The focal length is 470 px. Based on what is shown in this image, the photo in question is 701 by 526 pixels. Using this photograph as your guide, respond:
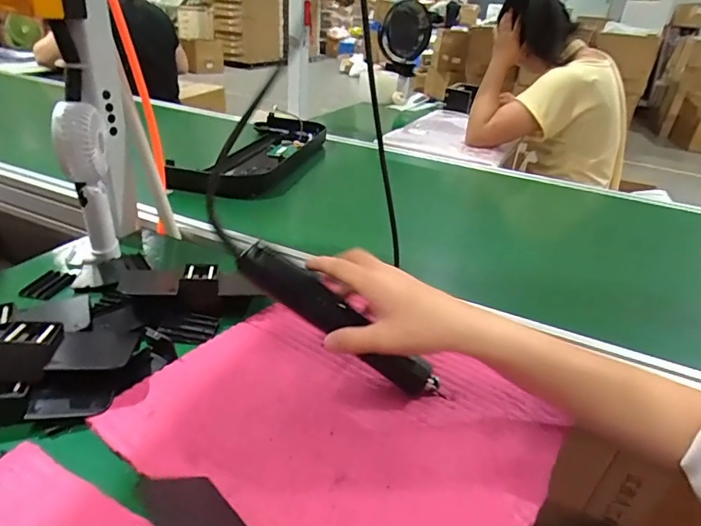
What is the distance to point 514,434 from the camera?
15.57 inches

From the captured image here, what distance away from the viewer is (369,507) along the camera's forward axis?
33.1cm

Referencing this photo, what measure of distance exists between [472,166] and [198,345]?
2.726 feet

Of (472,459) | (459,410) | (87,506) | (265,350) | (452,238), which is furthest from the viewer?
(452,238)

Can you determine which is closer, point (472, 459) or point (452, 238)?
point (472, 459)

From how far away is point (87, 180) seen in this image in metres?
0.539

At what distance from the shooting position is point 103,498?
12.43 inches

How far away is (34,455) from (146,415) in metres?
0.077

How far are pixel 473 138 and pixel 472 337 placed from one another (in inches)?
39.15

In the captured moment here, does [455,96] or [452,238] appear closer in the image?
[452,238]

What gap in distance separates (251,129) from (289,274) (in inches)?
34.59

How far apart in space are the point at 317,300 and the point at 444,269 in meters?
0.907

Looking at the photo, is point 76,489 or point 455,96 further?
point 455,96

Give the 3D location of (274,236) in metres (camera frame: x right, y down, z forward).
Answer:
(-0.140, -0.049, 0.872)

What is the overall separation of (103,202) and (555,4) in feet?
3.758

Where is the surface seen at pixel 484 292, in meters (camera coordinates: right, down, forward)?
(0.359, 0.079, 1.266)

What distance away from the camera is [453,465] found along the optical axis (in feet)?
1.198

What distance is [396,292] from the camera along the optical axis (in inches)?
14.27

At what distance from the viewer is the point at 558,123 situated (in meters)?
1.171

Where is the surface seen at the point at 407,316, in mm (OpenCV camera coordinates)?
(43, 40, 351)

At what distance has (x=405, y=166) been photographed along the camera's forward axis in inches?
44.03

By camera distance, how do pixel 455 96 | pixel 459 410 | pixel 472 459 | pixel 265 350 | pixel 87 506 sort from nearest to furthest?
pixel 87 506, pixel 472 459, pixel 459 410, pixel 265 350, pixel 455 96

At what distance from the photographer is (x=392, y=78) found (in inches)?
64.49
